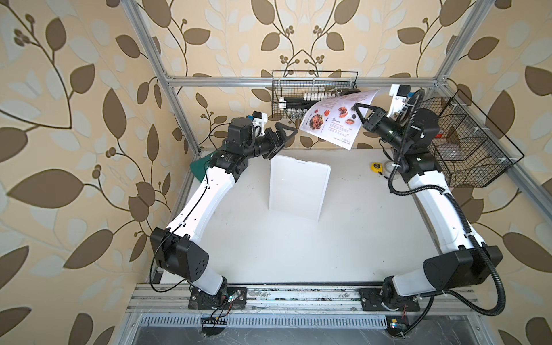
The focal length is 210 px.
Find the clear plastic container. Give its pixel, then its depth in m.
(447, 152), 0.739 m
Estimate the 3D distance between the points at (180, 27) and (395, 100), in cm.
80.9
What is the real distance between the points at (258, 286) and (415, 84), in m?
1.06
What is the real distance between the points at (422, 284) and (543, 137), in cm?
51.0
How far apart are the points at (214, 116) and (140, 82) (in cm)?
34.2
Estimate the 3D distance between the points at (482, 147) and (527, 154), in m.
0.11
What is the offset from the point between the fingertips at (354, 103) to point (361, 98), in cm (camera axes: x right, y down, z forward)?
2.2, -1.6, -0.1
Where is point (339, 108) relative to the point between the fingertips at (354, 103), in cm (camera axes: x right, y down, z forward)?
-3.6, 0.4, 3.5
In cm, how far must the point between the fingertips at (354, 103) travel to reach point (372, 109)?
6.4
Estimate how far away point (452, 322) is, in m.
0.71
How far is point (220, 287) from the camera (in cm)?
65.2
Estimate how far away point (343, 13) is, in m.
0.76
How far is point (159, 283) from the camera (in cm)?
79.8
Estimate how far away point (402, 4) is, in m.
0.73
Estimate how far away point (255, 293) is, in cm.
77.3
